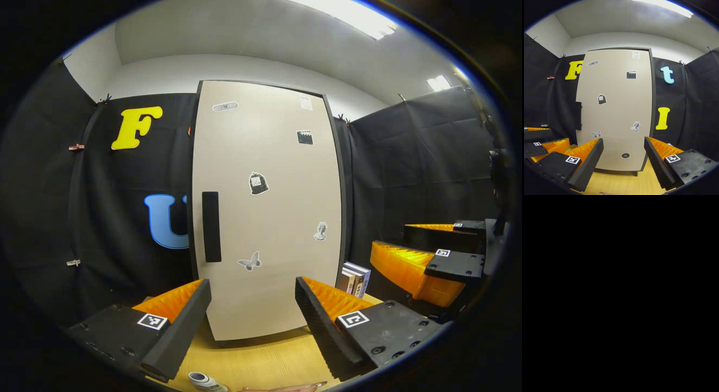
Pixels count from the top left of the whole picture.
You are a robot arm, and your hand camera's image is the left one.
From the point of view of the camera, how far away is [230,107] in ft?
1.260

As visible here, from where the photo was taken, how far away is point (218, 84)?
38.6cm

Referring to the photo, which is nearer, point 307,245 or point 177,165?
point 307,245

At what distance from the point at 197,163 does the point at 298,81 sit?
1.354 metres

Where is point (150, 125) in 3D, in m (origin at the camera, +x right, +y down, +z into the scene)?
(-0.624, -0.467, 0.770)

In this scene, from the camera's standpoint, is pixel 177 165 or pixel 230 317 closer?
pixel 230 317

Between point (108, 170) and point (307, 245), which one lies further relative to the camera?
point (108, 170)

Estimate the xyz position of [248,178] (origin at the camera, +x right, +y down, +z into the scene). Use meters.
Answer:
(-0.026, -0.043, 0.372)

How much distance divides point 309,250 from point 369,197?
1130mm

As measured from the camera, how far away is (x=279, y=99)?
1.379 feet

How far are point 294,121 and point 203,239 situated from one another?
1.302ft

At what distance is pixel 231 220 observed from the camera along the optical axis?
1.146ft

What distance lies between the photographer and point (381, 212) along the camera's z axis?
1.134 m

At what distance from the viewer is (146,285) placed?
2.269ft

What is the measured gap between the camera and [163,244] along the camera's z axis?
767 millimetres

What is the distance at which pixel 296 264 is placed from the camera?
380mm

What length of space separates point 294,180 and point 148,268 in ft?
2.908
